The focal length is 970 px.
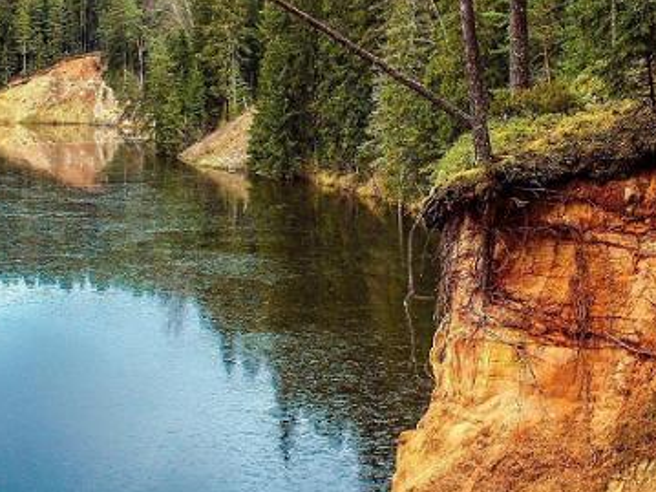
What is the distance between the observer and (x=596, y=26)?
34.6 ft

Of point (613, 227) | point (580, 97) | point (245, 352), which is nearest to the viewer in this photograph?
point (613, 227)

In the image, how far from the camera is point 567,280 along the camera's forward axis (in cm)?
1184

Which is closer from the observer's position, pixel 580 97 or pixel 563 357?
pixel 563 357

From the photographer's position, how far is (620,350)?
37.5 feet

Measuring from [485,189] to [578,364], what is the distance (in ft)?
7.92

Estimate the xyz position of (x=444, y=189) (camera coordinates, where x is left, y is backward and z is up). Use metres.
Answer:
(-1.52, -12.60, 0.74)

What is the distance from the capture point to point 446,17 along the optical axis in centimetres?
4278

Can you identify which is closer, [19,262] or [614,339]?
[614,339]

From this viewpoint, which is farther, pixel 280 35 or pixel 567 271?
pixel 280 35

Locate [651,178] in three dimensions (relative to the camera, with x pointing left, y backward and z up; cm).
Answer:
(-374, -1116, 78)

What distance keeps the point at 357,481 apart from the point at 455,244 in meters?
8.85

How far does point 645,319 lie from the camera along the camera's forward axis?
1112 centimetres

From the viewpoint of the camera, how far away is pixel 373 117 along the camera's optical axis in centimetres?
5154

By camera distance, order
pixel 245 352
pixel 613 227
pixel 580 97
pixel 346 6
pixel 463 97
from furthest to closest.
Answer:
pixel 346 6 → pixel 463 97 → pixel 245 352 → pixel 580 97 → pixel 613 227

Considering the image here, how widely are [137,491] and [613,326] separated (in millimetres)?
11930

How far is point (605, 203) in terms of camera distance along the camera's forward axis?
11516 mm

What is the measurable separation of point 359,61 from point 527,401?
4755 centimetres

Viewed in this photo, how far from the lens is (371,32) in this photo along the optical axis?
52.5 metres

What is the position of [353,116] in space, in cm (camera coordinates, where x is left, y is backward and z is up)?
(-152, -5747, 769)

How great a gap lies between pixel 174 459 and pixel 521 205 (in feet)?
39.7

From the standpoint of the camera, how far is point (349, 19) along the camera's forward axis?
59.0 m

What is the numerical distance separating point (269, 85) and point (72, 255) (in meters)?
27.9
